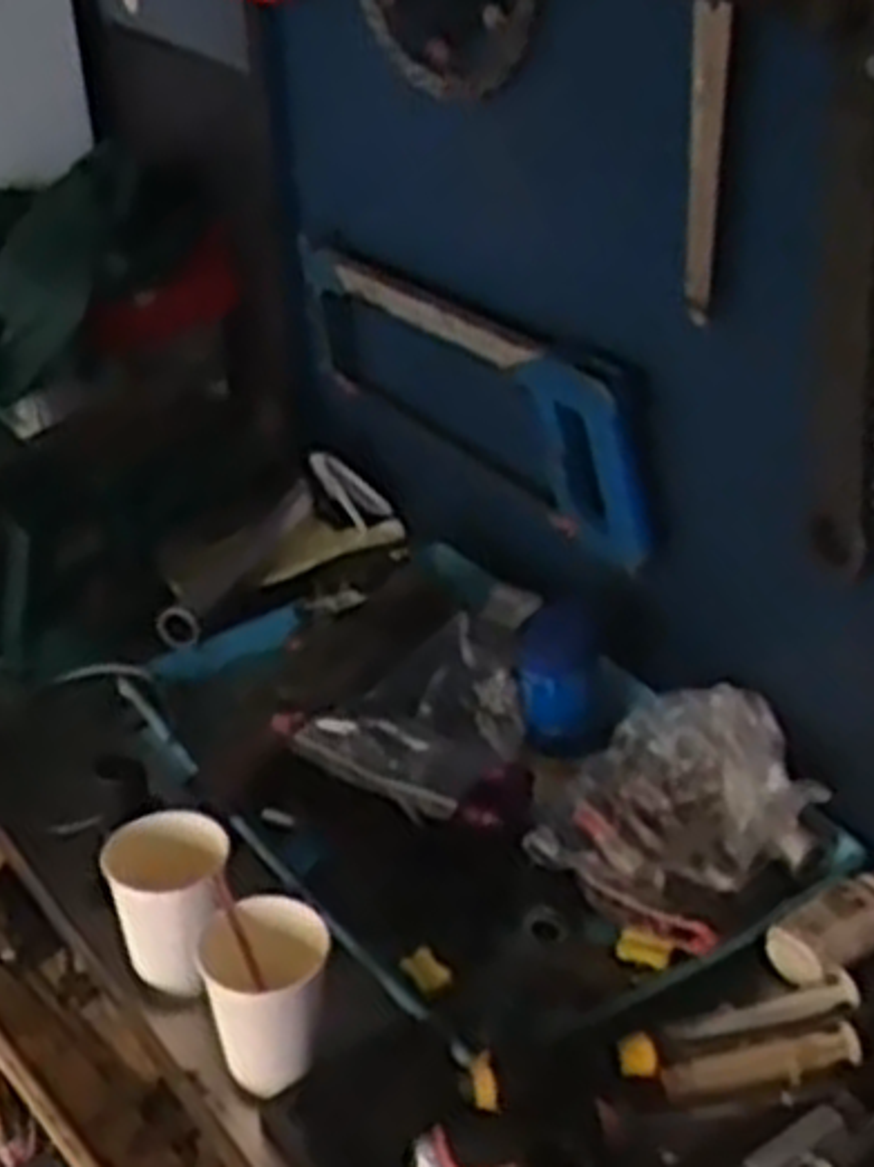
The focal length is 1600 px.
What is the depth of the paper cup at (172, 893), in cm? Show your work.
Opposite edges: (172, 809), (173, 997)
Actual size ≈ 10.8 cm
Size in pixels = √((173 − 172)² + (997 − 809)²) = 188 px
Depth = focal length × actual size ÷ size in pixels = 1600 × 10.8 ÷ 188 = 91.9 cm
